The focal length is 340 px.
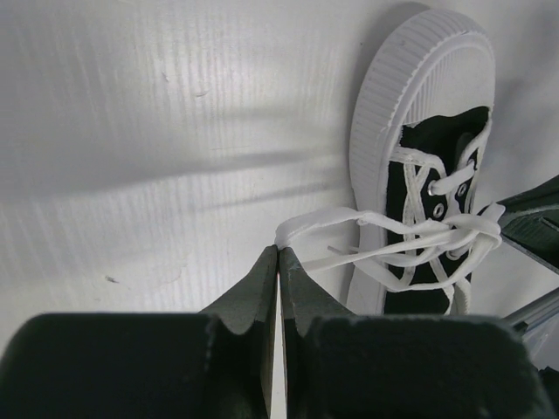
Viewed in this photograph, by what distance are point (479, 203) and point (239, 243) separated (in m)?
0.251

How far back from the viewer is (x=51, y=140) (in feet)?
0.434

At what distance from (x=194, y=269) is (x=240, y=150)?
74mm

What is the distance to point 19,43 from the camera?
11.5 centimetres

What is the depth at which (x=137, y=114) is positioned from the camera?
14.3cm

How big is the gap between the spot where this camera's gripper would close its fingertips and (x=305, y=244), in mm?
81

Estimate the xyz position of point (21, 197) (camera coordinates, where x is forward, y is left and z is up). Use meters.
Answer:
(0.137, 0.105, 0.007)

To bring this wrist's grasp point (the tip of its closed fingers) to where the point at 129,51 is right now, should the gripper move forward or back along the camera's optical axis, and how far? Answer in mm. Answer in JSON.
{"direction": "back", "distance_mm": 18}

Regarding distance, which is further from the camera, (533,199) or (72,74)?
(533,199)

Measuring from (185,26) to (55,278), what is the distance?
128 mm

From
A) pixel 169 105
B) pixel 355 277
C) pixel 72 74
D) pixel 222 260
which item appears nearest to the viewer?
pixel 72 74

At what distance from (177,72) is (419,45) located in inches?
4.50

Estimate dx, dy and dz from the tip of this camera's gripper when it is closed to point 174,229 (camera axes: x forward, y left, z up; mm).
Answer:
(28, 54, 10)

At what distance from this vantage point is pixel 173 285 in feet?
0.639

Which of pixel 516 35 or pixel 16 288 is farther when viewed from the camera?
pixel 516 35

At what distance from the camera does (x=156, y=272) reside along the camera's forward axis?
18.6cm

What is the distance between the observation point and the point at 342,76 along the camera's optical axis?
18.5 cm

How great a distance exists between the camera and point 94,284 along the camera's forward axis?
0.170m

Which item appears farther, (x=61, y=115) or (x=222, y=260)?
(x=222, y=260)

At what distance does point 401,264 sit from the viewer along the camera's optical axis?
20.6 cm

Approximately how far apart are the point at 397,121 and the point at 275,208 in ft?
0.271

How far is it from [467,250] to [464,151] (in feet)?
0.197

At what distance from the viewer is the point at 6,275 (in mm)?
148

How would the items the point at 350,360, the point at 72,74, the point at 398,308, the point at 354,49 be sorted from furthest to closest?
the point at 398,308 → the point at 354,49 → the point at 72,74 → the point at 350,360

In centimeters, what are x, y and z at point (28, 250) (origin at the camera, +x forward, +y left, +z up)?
(14.7, 11.0, -1.5)

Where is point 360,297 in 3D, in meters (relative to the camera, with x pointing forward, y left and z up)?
(0.260, -0.060, -0.063)

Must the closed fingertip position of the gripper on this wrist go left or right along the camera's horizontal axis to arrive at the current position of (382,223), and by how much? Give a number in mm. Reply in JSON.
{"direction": "right", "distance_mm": 59}
